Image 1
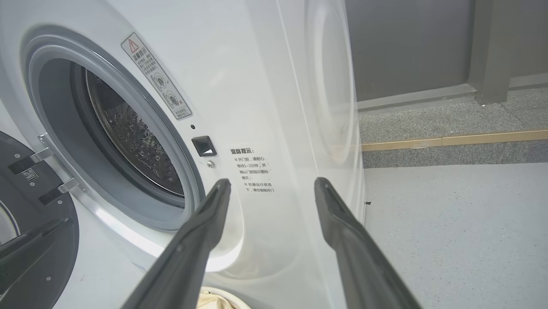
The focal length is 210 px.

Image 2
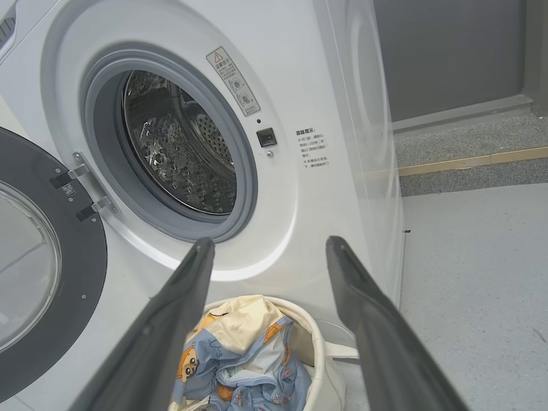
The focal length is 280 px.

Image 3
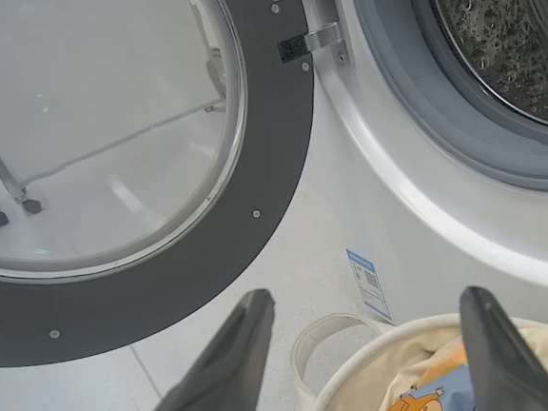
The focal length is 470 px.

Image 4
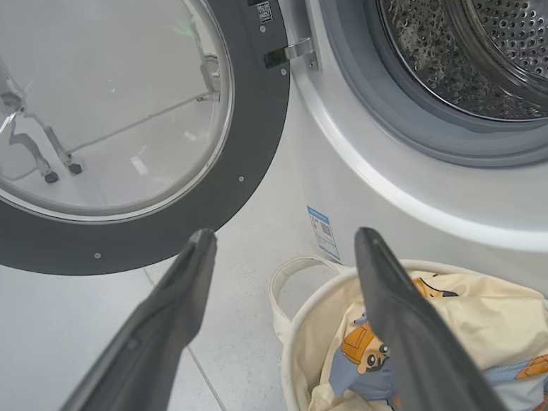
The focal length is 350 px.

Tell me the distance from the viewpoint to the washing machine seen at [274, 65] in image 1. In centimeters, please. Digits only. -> 14.5
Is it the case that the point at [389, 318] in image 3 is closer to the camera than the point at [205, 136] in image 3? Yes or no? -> No
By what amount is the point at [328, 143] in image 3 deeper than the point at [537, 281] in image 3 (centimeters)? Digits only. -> 21.2
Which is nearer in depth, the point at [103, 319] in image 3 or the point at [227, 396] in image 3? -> point at [227, 396] in image 3
